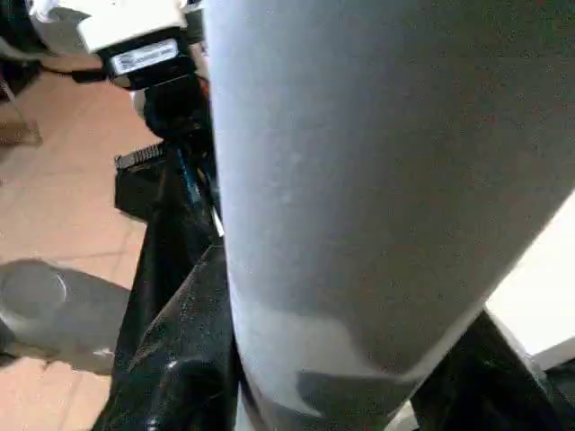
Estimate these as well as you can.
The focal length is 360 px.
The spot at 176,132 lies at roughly 27.3 cm from the camera.
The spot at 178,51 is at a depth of 24.8 cm.
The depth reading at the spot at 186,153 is 26.9 cm.
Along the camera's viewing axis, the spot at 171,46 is 24.7 cm out.
